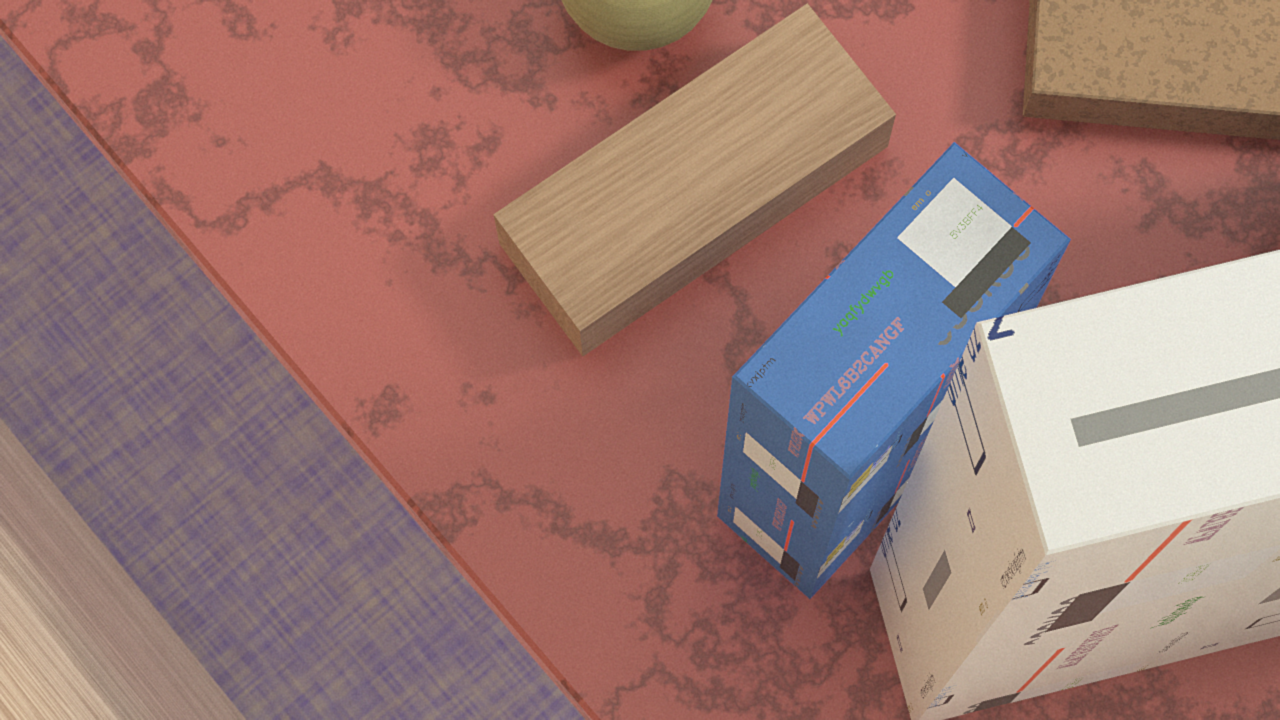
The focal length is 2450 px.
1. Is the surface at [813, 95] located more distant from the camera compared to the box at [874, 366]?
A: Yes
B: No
A
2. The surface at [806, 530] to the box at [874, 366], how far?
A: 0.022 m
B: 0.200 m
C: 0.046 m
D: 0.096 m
D
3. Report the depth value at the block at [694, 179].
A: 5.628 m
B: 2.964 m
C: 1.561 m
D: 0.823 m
D
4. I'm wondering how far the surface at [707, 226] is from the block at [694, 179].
0.017 m
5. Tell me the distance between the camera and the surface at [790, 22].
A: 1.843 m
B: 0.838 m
B
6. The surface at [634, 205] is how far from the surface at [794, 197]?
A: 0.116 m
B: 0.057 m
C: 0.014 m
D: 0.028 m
B
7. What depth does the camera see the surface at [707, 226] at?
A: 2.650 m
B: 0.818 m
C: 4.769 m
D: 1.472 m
B
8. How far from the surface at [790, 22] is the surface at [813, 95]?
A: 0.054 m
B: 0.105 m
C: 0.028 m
C
